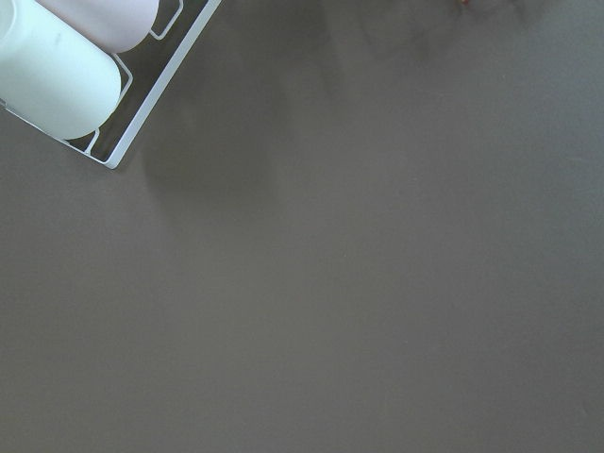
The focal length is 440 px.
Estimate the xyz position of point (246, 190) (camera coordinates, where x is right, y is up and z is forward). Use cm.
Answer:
(-4.9, 3.4, 38.4)

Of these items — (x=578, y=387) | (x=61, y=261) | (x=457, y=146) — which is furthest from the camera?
(x=61, y=261)

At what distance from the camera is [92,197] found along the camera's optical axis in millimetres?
405

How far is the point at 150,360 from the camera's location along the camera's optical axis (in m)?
0.37

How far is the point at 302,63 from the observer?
0.40m

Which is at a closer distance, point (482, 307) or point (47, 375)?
point (482, 307)

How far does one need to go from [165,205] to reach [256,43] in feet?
0.57

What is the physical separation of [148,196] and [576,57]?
38.7 centimetres

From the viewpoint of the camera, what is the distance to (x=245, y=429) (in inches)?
13.52

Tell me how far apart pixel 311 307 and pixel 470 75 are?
9.42 inches

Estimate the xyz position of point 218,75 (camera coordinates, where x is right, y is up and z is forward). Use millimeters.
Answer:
(-79, 145, 412)

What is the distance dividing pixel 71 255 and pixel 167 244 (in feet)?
0.30

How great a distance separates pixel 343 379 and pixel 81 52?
0.30m

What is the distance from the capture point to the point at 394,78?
0.39 m

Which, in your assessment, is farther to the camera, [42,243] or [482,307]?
[42,243]

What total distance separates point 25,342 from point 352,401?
0.945 ft

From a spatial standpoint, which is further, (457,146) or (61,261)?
(61,261)

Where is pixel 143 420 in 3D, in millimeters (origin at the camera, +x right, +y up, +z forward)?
(-129, -156, 356)

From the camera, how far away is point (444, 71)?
0.38 metres

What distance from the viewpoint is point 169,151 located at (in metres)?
0.40

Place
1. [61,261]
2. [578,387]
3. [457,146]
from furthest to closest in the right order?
[61,261], [457,146], [578,387]

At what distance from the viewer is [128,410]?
1.181 ft

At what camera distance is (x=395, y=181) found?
0.37 meters
